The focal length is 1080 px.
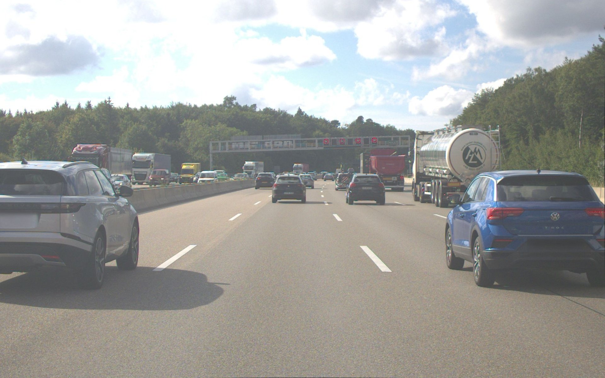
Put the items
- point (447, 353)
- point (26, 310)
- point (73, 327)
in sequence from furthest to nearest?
point (26, 310), point (73, 327), point (447, 353)

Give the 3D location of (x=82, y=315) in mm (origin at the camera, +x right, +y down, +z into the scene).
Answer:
(-2306, 1366, 11409)

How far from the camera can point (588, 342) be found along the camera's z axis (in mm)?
9802

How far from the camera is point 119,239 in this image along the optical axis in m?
14.7

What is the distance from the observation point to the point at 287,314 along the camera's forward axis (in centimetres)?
1153

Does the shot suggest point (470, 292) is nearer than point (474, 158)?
Yes

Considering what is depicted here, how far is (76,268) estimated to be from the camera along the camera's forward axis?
12152 millimetres

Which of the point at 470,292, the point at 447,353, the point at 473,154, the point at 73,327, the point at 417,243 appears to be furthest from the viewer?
the point at 473,154

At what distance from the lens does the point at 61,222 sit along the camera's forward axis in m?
11.9

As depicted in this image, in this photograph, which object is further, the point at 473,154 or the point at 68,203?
the point at 473,154

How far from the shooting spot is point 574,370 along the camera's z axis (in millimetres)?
8410

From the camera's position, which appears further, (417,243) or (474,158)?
(474,158)

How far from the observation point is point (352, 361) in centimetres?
872

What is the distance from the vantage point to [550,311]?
12.0 metres

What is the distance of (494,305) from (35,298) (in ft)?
17.9

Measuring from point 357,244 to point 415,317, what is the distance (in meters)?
11.5

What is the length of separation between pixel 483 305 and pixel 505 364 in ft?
13.2

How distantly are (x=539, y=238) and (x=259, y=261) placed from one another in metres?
7.08

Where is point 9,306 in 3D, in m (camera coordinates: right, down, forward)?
(-3.29, 1.36, 12.20)

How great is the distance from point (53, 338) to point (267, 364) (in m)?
2.36

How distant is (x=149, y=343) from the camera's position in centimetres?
967

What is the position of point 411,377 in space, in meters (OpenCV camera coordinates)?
(0.83, 1.43, 8.11)

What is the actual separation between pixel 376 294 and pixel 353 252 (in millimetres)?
6783
